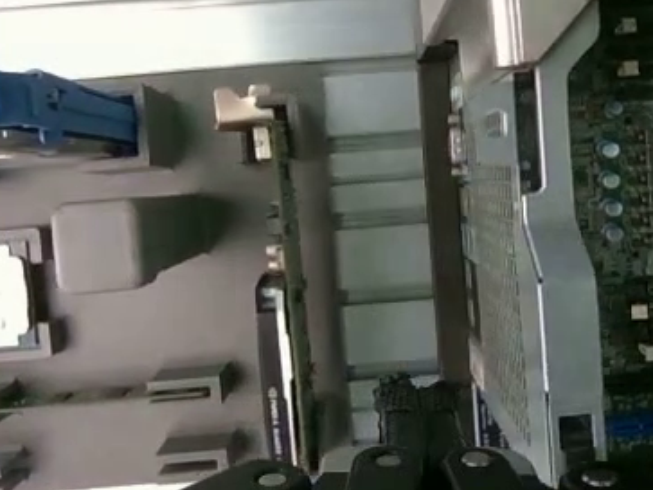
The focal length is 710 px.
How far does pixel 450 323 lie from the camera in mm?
351

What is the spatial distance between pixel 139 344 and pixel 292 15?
0.185m

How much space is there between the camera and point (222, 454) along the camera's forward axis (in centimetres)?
35.3

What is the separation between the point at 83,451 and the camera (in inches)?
14.83

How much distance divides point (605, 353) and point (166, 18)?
279 mm

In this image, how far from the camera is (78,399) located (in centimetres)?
36.0

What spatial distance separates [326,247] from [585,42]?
18.9cm

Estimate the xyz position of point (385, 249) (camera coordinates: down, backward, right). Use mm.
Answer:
(2, -367, 31)

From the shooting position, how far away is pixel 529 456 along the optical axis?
229 millimetres

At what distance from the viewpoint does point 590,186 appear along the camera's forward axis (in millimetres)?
339

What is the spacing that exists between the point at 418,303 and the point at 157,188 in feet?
0.477

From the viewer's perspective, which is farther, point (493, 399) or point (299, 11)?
point (299, 11)

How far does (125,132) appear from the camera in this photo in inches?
12.32

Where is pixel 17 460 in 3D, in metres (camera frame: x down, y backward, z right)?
(0.107, -0.374, -0.155)

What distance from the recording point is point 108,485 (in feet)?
1.240

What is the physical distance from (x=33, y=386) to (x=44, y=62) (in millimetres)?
165

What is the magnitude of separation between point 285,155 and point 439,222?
0.301ft

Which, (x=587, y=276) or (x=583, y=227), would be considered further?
(x=583, y=227)

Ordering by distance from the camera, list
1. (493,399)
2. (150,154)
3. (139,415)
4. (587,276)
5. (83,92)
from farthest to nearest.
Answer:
(139,415)
(150,154)
(493,399)
(83,92)
(587,276)

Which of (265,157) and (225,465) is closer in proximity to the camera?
(265,157)

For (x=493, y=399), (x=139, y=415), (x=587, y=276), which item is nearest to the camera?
(x=587, y=276)

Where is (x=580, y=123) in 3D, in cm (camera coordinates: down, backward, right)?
(-6.0, -33.6, 12.5)

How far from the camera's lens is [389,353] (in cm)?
37.1
